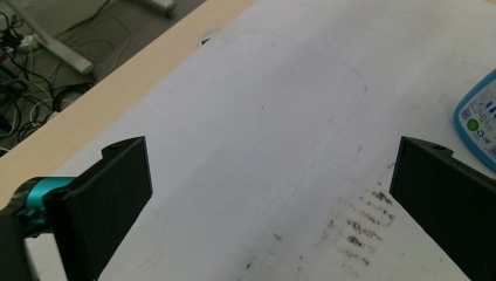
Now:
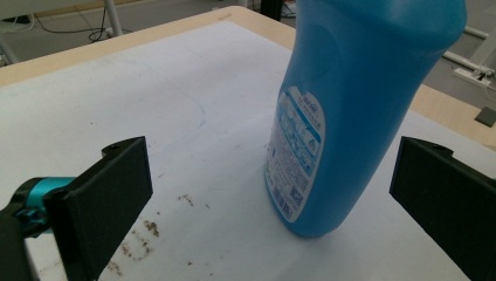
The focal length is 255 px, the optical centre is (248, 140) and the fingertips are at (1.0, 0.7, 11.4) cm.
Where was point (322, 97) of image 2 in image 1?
out of view
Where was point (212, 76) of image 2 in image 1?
[344, 32]
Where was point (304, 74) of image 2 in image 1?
out of view
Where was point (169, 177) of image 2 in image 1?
[367, 149]
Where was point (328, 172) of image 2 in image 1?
out of view
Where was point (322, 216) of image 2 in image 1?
out of view
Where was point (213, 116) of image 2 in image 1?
[372, 78]
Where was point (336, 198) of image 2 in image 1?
out of view
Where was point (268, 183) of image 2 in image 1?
[472, 139]
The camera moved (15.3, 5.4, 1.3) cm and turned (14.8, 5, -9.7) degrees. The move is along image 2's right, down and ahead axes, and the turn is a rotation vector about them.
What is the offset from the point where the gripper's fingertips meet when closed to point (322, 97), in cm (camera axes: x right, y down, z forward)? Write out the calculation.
In image 1: out of view, so can't triangulate
Depth by eye ≈ 12.0 cm
Right of the camera = (x − centre x) × depth ÷ focal length = (322 − 248) × 12.0 ÷ 255 = 3.5 cm
Down from the camera = (y − centre y) × depth ÷ focal length = (97 − 140) × 12.0 ÷ 255 = -2.0 cm
From the fingertips = (right, down, depth) − fingertips = (3.5, -2.0, 12.0) − (1.0, 0.7, 11.4) = (2.5, -2.7, 0.6) cm
Would closing now pinch that exact spot? no
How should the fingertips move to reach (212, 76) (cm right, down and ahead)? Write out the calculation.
In image 1: (344, 32)
Lens distortion: small
Corrected for the turn = (344, 32) rotated by (-14.8, -5, 9.7) degrees = (324, 119)
Parallax in x = 324 − 212 = 112 px
Pixels from centre = 324 − 248 = 76 px
Depth = (focal length × move right − pixels from centre × move ahead) ÷ parallax = (255 × 15.3 − 76 × 1.3) ÷ 112 = (3901.5 − 98.8) ÷ 112 = 3802.7 ÷ 112 = 34.0 cm
Right of the camera = (x − centre x) × depth ÷ focal length = (212 − 248) × 34.0 ÷ 255 = -4.8 cm
Down from the camera = (y − centre y) × depth ÷ focal length = (76 − 140) × 34.0 ÷ 255 = -8.5 cm
From the fingertips = (right, down, depth) − fingertips = (-4.8, -8.5, 34.0) − (1.0, 0.7, 11.4) = (-5.8, -9.2, 22.6) cm
Would closing now pinch that exact spot? no
